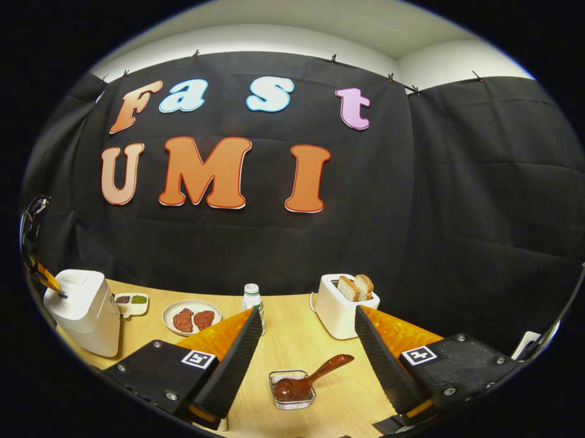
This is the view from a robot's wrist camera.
Query: What distance separates the small white bottle seen at (251, 298) from the camera?
Options: 108 mm | 222 mm | 456 mm
Result: 456 mm
Query: What distance separates the surface at (267, 120) from the camera?
Options: 317 mm | 694 mm
Result: 694 mm
Query: What distance separates the surface at (243, 267) from the camera?
Options: 790 mm | 547 mm
Result: 790 mm
Query: What distance separates the surface at (172, 215) from the camera?
Options: 366 mm | 193 mm | 692 mm
Result: 692 mm
